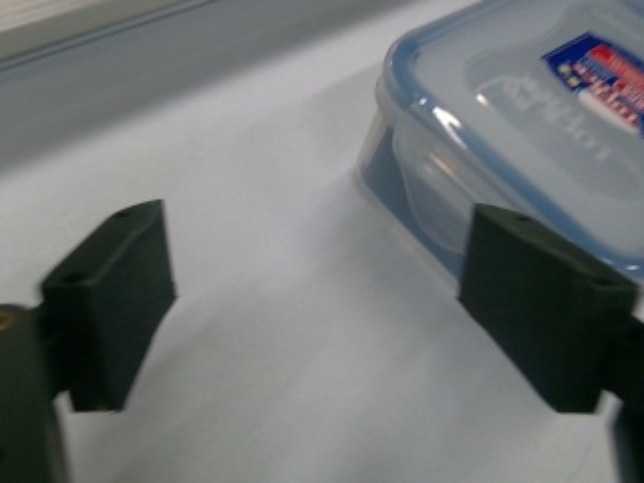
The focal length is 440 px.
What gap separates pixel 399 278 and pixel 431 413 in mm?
42

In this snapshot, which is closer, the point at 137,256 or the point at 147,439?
the point at 137,256

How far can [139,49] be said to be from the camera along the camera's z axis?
17.3 centimetres

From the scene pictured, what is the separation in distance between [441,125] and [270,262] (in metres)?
0.064

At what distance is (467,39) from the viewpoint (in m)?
0.134

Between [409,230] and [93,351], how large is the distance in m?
0.113

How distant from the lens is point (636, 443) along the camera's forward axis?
0.067m

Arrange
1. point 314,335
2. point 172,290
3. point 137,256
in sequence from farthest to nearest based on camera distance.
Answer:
point 314,335 > point 172,290 > point 137,256

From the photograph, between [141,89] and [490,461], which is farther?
[141,89]

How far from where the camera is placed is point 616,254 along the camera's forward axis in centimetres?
10.6

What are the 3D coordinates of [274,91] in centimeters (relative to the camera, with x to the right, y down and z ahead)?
(-2.0, -6.2, 17.8)

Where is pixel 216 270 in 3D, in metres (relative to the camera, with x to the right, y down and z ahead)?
(-0.033, 0.009, 0.133)

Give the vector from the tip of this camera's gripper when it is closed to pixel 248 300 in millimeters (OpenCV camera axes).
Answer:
(-23, 16, 18)

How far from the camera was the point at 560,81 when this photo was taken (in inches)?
5.23

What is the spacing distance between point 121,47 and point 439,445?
0.600 feet

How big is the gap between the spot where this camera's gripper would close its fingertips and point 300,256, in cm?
3.1

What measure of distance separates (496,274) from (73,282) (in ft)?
0.265

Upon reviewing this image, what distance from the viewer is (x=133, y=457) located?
0.103 metres

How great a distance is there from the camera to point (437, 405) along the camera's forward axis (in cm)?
12.8

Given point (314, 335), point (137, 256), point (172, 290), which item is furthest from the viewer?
point (314, 335)

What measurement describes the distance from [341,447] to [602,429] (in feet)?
0.263

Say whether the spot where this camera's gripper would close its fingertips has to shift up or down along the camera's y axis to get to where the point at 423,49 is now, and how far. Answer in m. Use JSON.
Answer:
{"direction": "up", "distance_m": 0.057}

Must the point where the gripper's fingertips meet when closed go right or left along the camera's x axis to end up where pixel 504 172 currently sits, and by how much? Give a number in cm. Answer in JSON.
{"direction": "right", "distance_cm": 4.4}

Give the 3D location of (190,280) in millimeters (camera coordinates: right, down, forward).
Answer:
(-40, 12, 129)

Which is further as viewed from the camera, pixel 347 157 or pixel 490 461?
pixel 347 157

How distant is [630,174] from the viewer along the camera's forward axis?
4.68 inches

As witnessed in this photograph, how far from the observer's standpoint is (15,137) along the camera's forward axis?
13.9 cm
